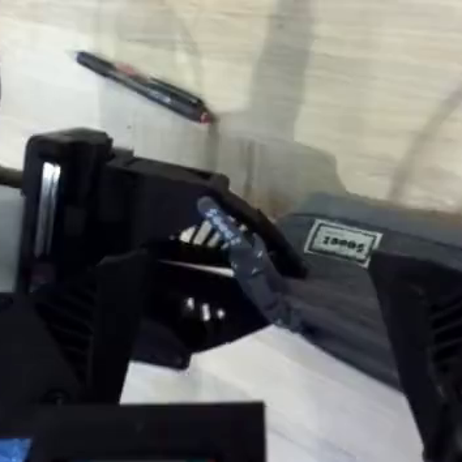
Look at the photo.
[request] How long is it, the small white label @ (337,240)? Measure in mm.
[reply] Somewhere around 33 mm.
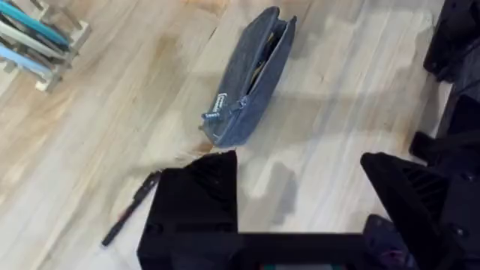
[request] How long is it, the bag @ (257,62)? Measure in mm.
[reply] Somewhere around 217 mm.
